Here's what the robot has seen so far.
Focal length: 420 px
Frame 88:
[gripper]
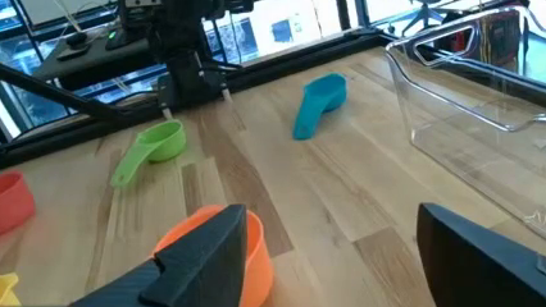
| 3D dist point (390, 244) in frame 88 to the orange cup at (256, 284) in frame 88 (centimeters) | 11.4 |
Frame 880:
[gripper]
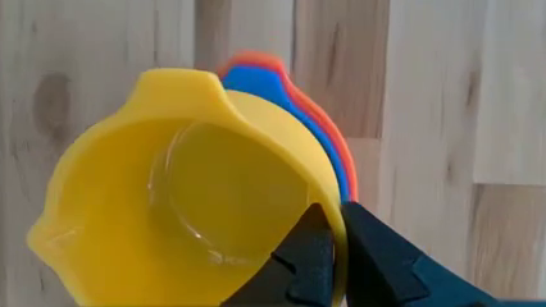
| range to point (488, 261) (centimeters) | 19.3 |
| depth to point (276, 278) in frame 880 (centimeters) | 6.6 |
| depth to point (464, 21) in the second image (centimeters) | 18.3 |
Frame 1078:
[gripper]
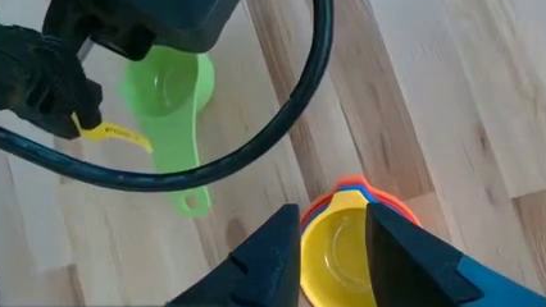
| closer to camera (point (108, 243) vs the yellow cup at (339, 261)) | yellow cup at (339, 261) |
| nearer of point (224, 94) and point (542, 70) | point (542, 70) |
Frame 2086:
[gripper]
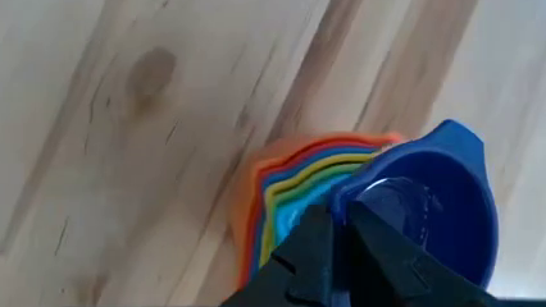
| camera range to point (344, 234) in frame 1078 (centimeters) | 25.5 |
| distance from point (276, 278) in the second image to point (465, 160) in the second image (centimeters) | 15.4 |
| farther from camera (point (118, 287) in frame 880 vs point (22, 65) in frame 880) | point (22, 65) in frame 880 |
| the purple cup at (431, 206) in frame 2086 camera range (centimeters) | 12.4 |
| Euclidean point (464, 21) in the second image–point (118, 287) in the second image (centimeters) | 17.5 |
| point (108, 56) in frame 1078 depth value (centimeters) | 36.6 |
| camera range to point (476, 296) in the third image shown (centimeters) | 5.9 |
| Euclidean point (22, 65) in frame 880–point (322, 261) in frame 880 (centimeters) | 18.6 |
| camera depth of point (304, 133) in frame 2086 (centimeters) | 22.7 |
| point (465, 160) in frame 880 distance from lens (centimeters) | 18.9 |
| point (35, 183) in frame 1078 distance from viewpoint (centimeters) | 39.0 |
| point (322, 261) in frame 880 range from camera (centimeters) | 7.2 |
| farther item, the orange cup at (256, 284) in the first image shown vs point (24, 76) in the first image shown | point (24, 76) in the first image shown |
